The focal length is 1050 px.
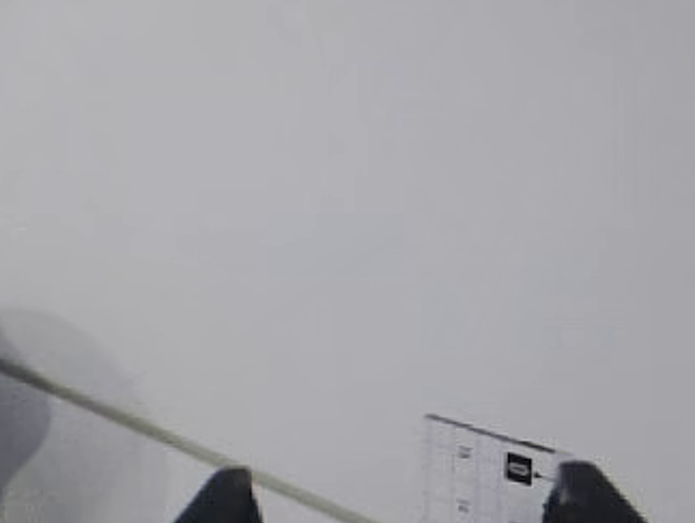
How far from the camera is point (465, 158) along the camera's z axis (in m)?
0.481

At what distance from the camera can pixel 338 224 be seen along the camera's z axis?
17.53 inches

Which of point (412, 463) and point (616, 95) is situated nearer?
point (412, 463)

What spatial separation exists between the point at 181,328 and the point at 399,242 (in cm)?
9.6

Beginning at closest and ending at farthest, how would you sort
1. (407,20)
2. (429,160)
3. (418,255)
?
1. (418,255)
2. (429,160)
3. (407,20)

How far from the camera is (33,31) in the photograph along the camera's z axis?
0.580 metres

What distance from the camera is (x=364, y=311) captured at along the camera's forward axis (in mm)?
404

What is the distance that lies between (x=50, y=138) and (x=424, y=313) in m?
0.208

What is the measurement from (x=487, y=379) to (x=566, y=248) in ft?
0.274

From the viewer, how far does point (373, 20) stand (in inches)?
23.02

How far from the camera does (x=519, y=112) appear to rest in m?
0.509

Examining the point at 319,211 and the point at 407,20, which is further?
the point at 407,20

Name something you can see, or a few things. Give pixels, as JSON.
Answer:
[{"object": "clear ruler", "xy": [489, 498]}]

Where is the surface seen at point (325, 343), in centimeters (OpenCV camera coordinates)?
(-0.8, 3.0, 39.2)

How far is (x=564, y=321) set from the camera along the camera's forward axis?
396 millimetres

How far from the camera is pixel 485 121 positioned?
1.656 feet

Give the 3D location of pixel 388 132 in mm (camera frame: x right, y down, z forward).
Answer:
(19, -61, 498)

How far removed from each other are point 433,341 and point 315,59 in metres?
0.217
